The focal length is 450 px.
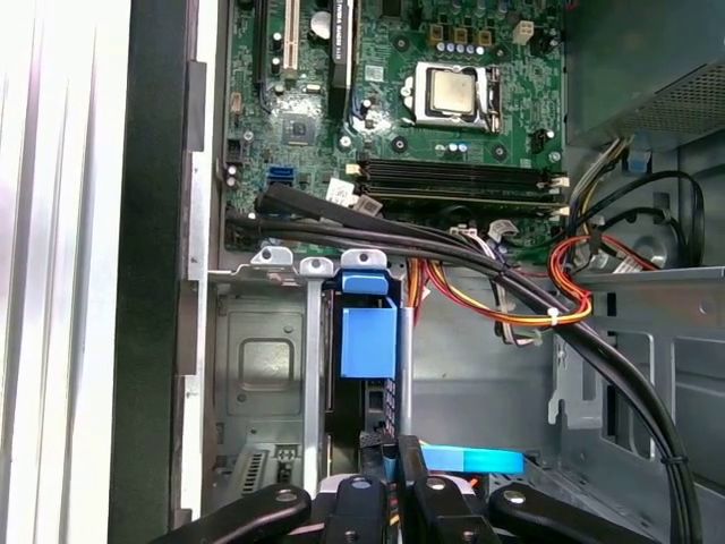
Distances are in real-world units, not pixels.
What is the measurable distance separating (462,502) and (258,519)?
1.73 inches

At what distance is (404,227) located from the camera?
0.246m

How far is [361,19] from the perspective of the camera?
12.55 inches

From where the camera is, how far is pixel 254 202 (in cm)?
29.5

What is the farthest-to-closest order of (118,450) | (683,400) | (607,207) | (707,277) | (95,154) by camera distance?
(607,207) → (95,154) → (683,400) → (707,277) → (118,450)

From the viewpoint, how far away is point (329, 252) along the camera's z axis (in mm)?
307

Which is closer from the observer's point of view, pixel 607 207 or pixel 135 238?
pixel 135 238

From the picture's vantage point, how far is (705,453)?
0.839 ft

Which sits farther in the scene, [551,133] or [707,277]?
[551,133]

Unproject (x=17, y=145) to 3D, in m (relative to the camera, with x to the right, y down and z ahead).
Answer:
(-0.235, -0.090, 0.302)

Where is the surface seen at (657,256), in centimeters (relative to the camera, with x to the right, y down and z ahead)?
(23.1, -1.7, 34.8)

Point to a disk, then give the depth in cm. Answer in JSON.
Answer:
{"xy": [369, 340], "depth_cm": 16.6}

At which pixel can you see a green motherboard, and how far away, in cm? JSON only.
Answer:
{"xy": [452, 103], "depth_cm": 31.8}

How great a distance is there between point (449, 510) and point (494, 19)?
1.142ft

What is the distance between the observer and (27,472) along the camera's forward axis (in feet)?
0.963

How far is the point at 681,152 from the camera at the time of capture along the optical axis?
1.163 ft

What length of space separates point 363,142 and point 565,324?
178 millimetres

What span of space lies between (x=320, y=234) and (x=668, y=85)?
0.695 ft

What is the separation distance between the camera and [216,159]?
283 millimetres
